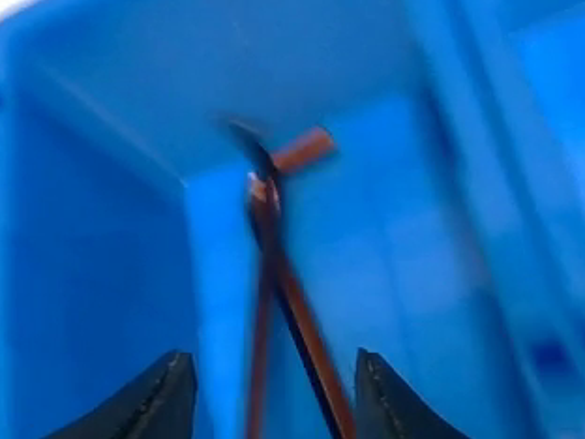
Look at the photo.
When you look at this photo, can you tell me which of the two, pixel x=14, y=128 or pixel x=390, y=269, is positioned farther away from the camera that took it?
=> pixel x=390, y=269
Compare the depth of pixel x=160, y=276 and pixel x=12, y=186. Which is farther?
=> pixel x=160, y=276
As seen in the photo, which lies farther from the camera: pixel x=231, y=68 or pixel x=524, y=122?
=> pixel x=231, y=68
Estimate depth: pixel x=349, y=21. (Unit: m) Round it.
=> 0.28
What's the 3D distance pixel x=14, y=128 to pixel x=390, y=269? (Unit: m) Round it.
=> 0.14
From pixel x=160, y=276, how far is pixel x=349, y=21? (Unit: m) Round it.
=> 0.12
